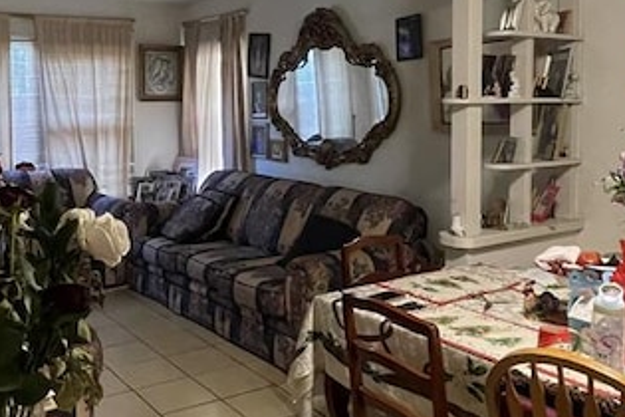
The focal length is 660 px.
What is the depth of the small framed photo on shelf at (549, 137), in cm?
331.2
